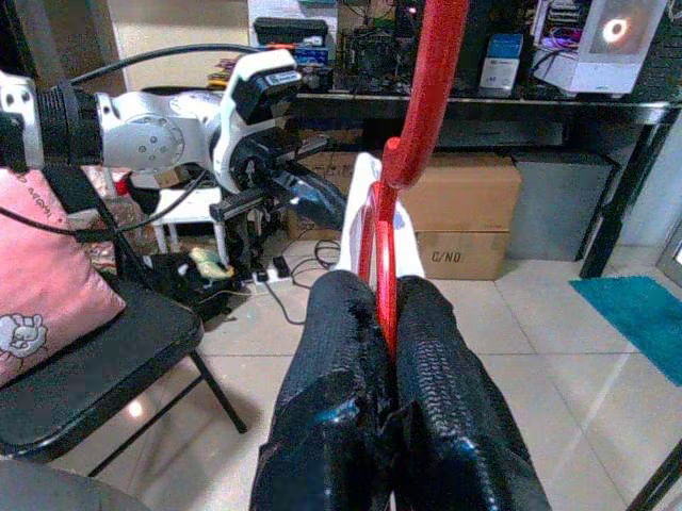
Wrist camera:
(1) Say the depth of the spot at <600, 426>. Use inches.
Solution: Close to 41.2 in.
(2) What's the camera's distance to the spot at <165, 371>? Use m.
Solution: 0.835 m or so.
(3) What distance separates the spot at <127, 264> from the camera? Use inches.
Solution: It's about 40.0 in away.
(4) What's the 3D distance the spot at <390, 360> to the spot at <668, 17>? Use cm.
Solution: Estimated: 155.6 cm.
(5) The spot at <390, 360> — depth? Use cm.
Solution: That's 7.1 cm.
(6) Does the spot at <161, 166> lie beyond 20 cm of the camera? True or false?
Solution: True.
